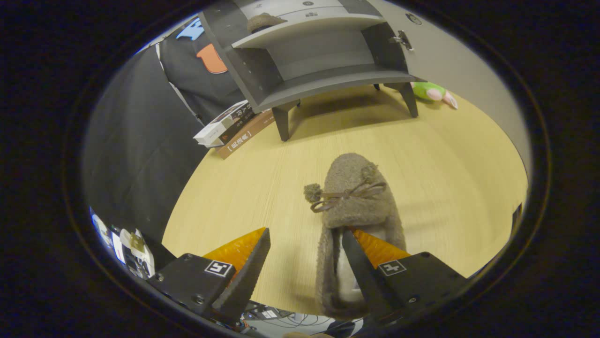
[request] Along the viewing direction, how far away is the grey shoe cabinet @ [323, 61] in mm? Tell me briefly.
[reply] The depth is 369 millimeters.
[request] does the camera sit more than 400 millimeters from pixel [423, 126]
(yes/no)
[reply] No
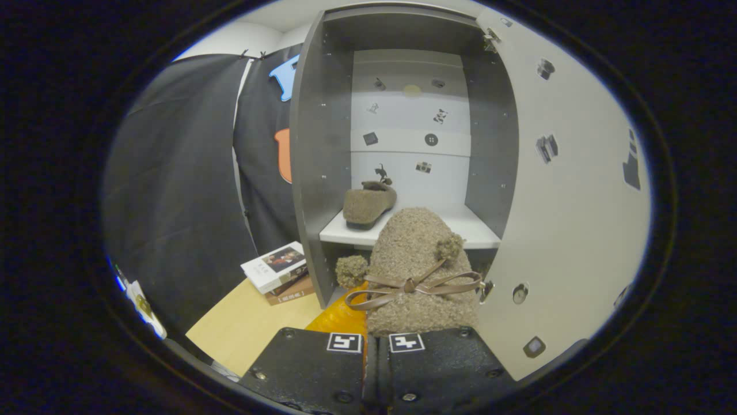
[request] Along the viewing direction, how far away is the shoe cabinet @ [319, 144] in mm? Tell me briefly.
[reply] The depth is 324 millimeters.
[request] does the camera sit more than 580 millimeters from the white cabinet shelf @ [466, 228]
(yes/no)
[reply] No
